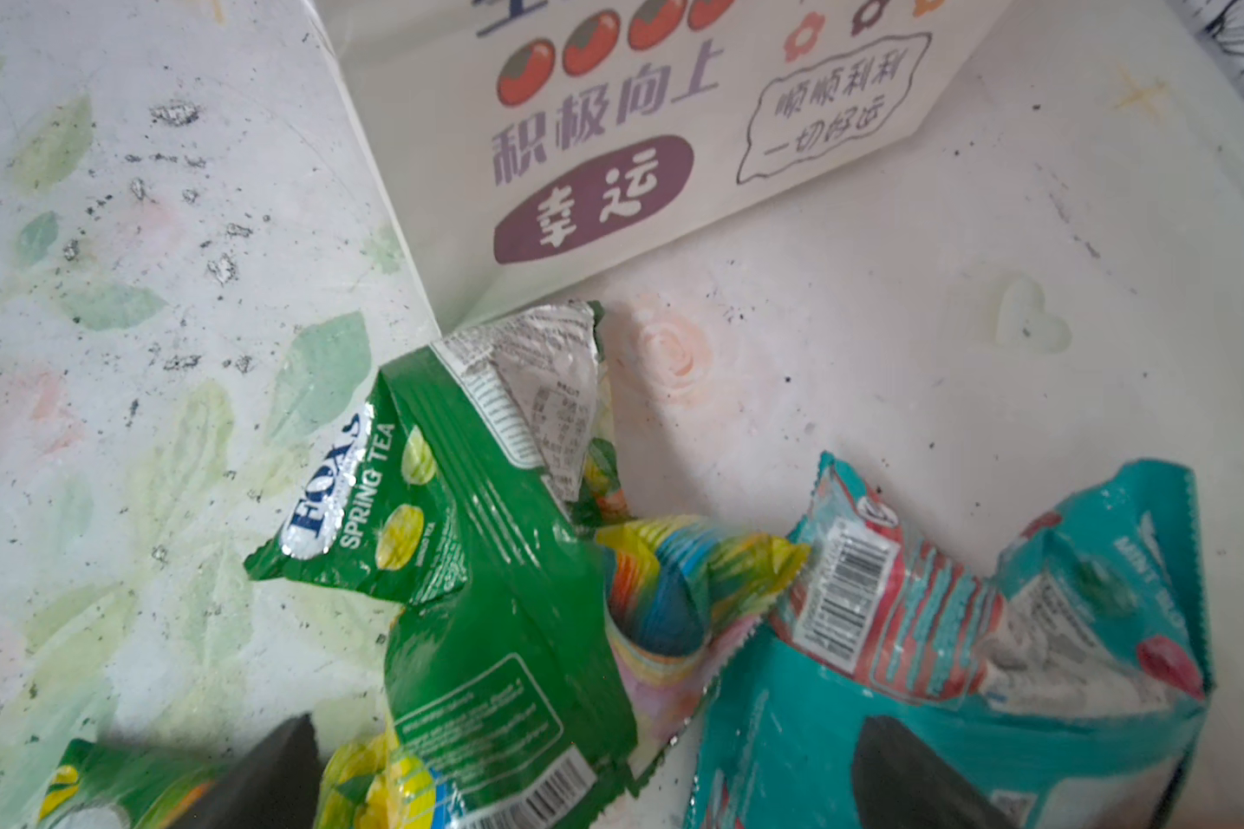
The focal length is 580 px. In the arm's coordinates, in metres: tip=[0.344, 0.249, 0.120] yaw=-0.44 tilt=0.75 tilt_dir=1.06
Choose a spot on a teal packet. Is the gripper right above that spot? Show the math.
Teal packet: pixel (941, 680)
Spot straight below the gripper: (570, 713)
Error right in the image ≈ 0.090 m
Error up in the image ≈ 0.005 m
Image right, in the arm's axes = (cos(yaw), sin(yaw)) = (cos(-0.44), sin(-0.44)) = (0.905, -0.426)
Image up, in the arm's axes = (-sin(yaw), cos(yaw)) = (0.426, 0.905)
Move = error right · image right + error up · image up = 0.090 · (0.905, -0.426) + 0.005 · (0.426, 0.905) = (0.084, -0.034) m
New position = tip + move = (0.344, 0.249) + (0.084, -0.034) = (0.428, 0.215) m
Distance to move = √(0.084² + (-0.034)²) = 0.091 m
Lined up (within 0.02 m)? 0.091 ≥ 0.02, so no
